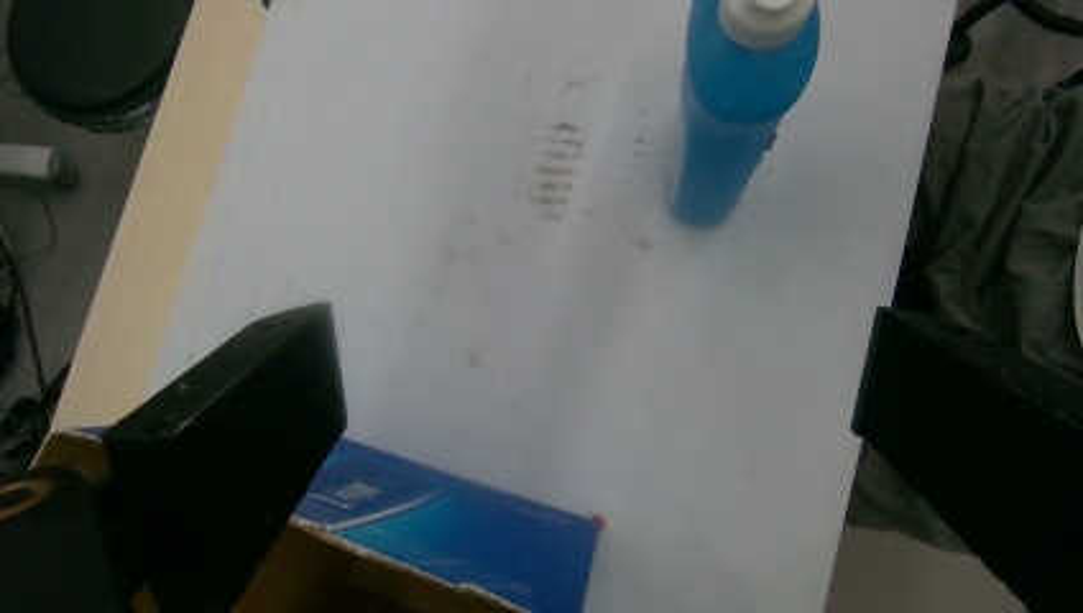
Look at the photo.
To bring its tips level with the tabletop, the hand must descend 26.6 cm.
